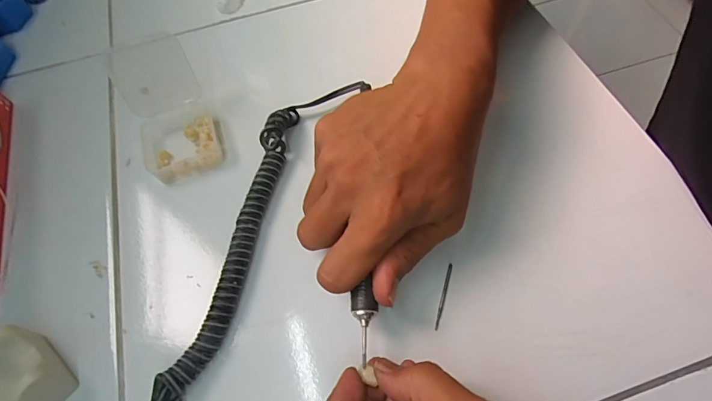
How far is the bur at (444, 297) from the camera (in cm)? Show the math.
Endpoints: (451, 262), (435, 331)
Actual size ≈ 4.5 cm
Size in pixels = sqrt((451 - 435)^2 + (331 - 262)^2) = 71 px
Focal length ≈ 390 px
Depth = focal length * actual size / size in pixels = 390 * 4.5 / 71 = 24.7 cm
